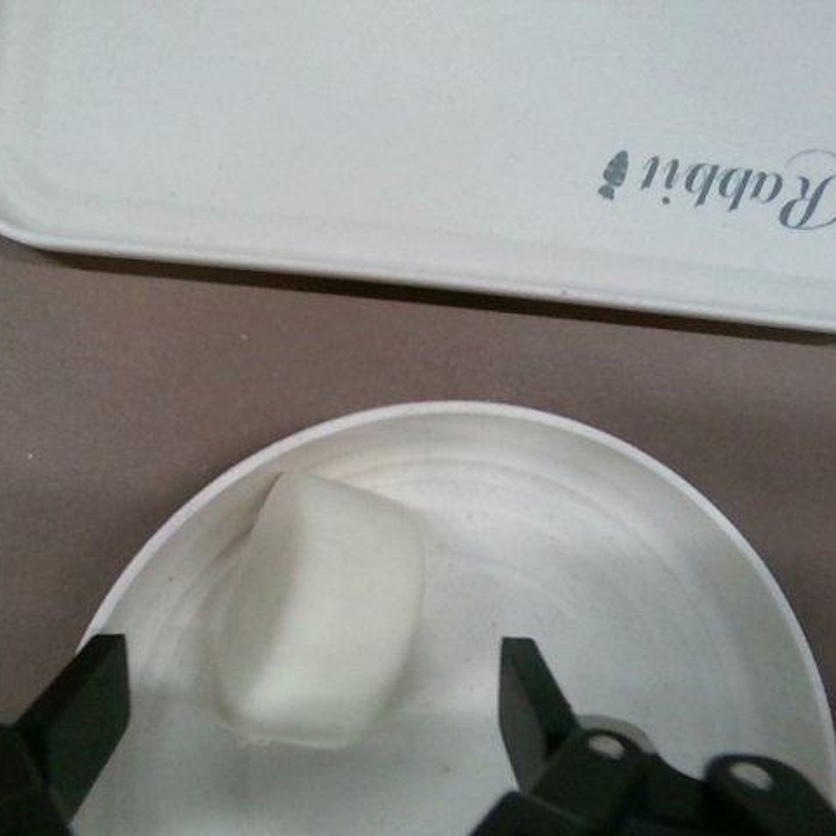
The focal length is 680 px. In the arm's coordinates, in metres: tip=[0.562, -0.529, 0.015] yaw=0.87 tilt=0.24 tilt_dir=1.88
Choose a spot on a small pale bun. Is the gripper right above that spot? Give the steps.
Small pale bun: at (321, 612)
Going straight down, the gripper lands at: (313, 680)
Offset right in the image: about 0.000 m
Offset up in the image: about 0.021 m
Image right, in the arm's axes = (cos(yaw), sin(yaw)) = (cos(0.87), sin(0.87)) = (0.645, 0.764)
Image up, in the arm's axes = (-sin(yaw), cos(yaw)) = (-0.764, 0.645)
Move = offset right * image right + offset up * image up = 0.000 * (0.645, 0.764) + 0.021 * (-0.764, 0.645) = (-0.016, 0.014) m
Goal = tip + move = (0.562, -0.529) + (-0.016, 0.014) = (0.546, -0.515) m
Length of the move = sqrt((-0.016)^2 + 0.014^2) = 0.021 m
Lined up (within 0.02 m)? 0.021 >= 0.02, so no
